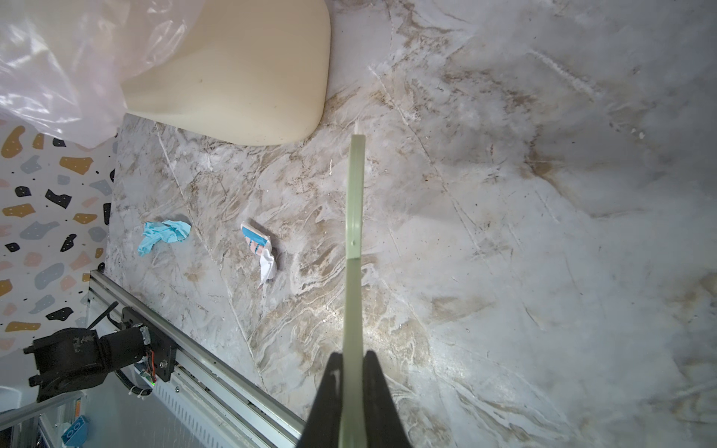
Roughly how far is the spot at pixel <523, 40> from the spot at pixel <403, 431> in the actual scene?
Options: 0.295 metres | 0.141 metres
0.295 metres
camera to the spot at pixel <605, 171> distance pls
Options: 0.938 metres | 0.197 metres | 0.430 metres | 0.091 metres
0.197 metres
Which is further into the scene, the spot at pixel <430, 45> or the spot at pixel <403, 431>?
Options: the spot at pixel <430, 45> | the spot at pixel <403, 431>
the spot at pixel <430, 45>
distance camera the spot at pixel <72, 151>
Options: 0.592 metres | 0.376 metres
0.592 metres
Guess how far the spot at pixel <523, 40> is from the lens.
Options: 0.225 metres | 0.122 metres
0.225 metres
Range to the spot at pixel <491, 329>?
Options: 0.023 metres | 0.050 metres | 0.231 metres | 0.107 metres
0.231 metres
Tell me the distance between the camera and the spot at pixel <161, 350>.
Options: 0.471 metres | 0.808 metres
0.471 metres
